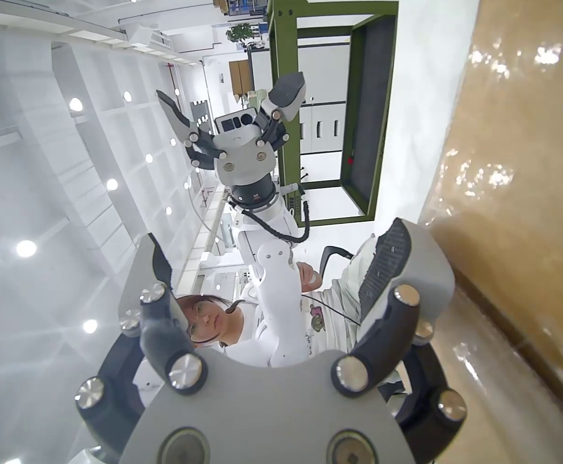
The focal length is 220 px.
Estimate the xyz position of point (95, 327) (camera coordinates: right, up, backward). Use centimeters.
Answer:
(-323.2, -167.3, -366.6)

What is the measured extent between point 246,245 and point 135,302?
260mm

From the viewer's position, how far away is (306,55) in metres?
1.273

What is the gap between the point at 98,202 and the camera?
3984mm

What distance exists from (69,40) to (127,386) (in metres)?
5.775

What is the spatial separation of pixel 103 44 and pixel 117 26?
48.0 centimetres

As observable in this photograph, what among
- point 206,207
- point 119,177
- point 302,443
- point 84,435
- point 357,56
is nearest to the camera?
point 302,443

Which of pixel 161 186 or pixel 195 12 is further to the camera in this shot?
pixel 161 186

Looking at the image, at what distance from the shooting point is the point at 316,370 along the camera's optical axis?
0.059 meters

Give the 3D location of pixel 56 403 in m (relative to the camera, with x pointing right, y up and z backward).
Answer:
(-3.137, -2.418, -2.740)

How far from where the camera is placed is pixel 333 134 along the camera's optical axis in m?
1.647

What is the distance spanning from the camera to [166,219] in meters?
5.619

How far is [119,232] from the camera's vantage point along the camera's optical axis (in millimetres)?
4415

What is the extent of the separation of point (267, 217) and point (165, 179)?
640.6cm

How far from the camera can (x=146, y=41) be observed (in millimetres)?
4208

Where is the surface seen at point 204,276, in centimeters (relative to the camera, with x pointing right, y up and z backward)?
(-181.7, -103.2, -513.9)

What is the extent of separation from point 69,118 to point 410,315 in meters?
5.477

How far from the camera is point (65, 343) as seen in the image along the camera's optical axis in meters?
3.111

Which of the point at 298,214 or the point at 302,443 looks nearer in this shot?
the point at 302,443

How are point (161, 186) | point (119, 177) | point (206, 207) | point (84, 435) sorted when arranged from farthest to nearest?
point (206, 207) → point (161, 186) → point (119, 177) → point (84, 435)

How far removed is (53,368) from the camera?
9.330 feet

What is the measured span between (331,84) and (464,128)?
164.9 centimetres

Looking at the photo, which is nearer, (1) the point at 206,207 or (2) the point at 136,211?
(2) the point at 136,211
